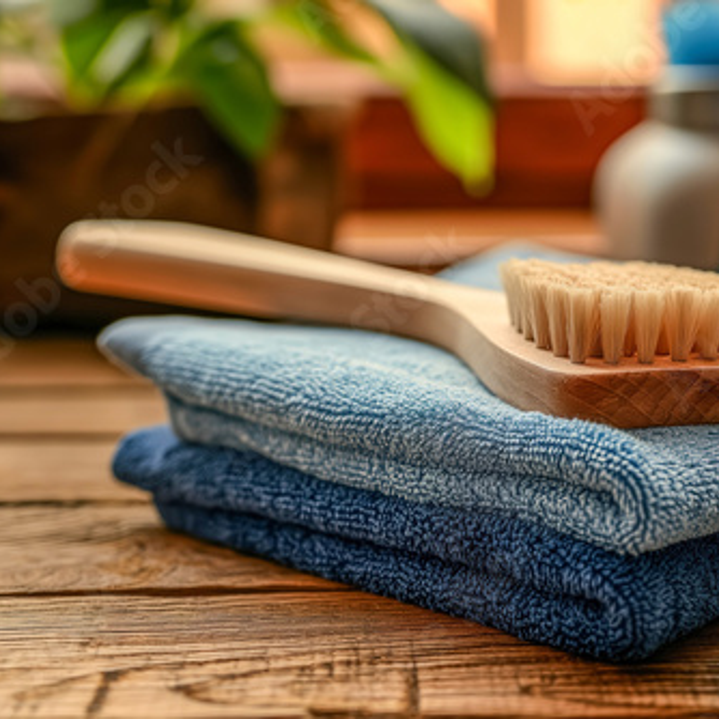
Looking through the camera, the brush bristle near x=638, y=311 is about 47 cm away.
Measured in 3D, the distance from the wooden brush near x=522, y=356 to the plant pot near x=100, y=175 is 36 cm.
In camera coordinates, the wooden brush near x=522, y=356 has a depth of 48 cm.
